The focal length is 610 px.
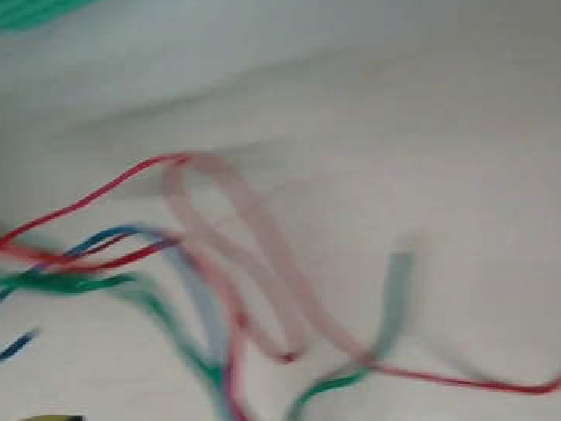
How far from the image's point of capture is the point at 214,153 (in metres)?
0.244

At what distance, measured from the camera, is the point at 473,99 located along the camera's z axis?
0.189 metres

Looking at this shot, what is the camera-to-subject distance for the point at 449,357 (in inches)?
7.64

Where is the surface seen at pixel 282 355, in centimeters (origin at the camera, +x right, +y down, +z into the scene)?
(0.1, 5.5, 22.9)

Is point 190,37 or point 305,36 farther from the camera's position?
point 190,37

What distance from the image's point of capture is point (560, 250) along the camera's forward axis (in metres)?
0.175

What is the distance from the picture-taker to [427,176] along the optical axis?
19.8 centimetres

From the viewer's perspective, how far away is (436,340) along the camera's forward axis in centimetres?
19.6

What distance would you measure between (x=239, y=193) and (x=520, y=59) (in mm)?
113

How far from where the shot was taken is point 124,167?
0.271 m

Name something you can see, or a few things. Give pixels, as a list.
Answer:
- blurred cables [228, 326]

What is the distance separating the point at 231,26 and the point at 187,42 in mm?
22

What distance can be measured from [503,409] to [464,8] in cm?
12.8

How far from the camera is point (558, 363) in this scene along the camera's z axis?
0.576ft

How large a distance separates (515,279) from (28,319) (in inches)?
9.26

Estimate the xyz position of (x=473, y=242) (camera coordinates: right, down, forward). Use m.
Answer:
(0.062, 0.010, 0.189)

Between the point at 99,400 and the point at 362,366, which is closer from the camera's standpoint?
the point at 362,366
